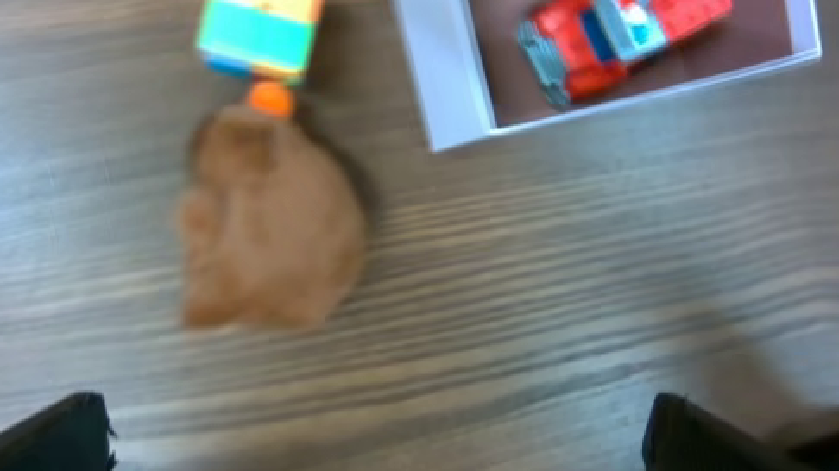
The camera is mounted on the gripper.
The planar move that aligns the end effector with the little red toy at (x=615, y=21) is 12.0 centimeters to the right and 3.9 centimeters up.
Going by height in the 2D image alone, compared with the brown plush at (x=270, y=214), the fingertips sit lower.
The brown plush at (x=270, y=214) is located 17.2 centimeters from the end effector's fingertips.
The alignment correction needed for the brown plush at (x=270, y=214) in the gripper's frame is 5.0 centimeters to the left and 3.7 centimeters down.
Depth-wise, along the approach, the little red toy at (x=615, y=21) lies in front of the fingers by 23.1 centimeters.
